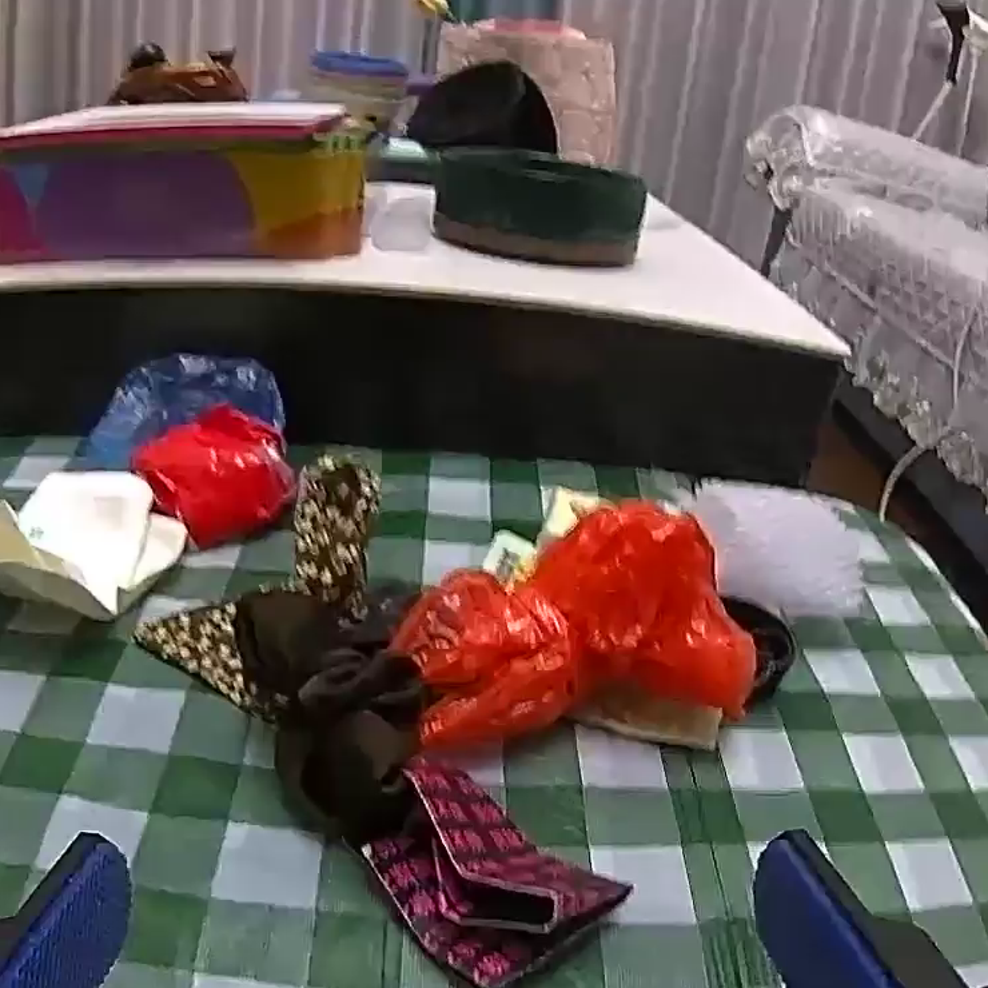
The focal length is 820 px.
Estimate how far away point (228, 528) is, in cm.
37.4
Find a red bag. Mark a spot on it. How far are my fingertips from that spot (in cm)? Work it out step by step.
Where the fingertips would meet: at (446, 826), depth ~ 13.1 cm
Red bag: at (219, 473), depth ~ 37.1 cm
Ahead = object depth - fingertip depth = 37.1 - 13.1 = 24.0 cm
Right of the fingertips ~ -10.6 cm
Down from the fingertips ~ -10.0 cm
Straight-line distance = sqrt(ahead**2 + right**2 + down**2) = sqrt(24.0**2 + (-10.6)**2 + (-10.0)**2) = 28.1 cm
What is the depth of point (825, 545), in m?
0.341
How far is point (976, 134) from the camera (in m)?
1.726
